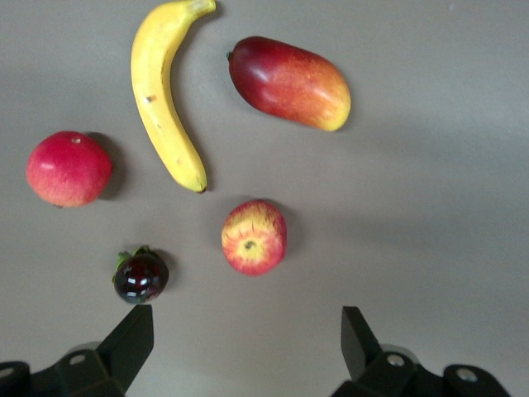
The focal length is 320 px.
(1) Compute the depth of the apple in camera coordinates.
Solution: 31.3 centimetres
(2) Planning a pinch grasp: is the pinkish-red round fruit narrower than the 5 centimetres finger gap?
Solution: No
